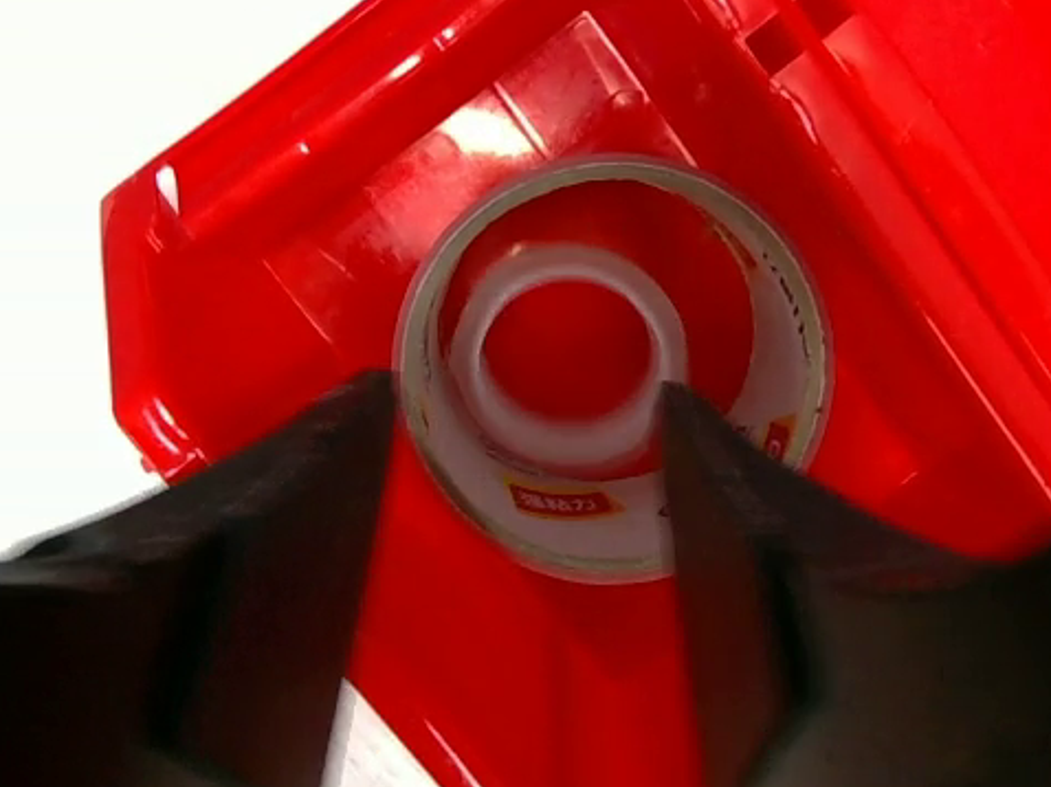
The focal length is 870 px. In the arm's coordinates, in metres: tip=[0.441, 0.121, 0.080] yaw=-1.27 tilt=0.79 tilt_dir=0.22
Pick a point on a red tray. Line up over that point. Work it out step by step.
Red tray: at (935, 5)
Where the gripper would land: (514, 348)
Error right in the picture ≈ 0.100 m
Error up in the picture ≈ 0.081 m
Picture right, in the arm's axes = (cos(yaw), sin(yaw)) = (cos(-1.27), sin(-1.27)) = (0.296, -0.955)
Picture up, in the arm's axes = (-sin(yaw), cos(yaw)) = (0.955, 0.296)
Move = error right × picture right + error up × picture up = 0.100 × (0.296, -0.955) + 0.081 × (0.955, 0.296) = (0.107, -0.072) m
Goal = tip + move = (0.441, 0.121) + (0.107, -0.072) = (0.548, 0.049) m
Length of the move = √(0.107² + (-0.072)²) = 0.129 m
Lined up before the move (within 0.02 m)? 0.129 ≥ 0.02, so no
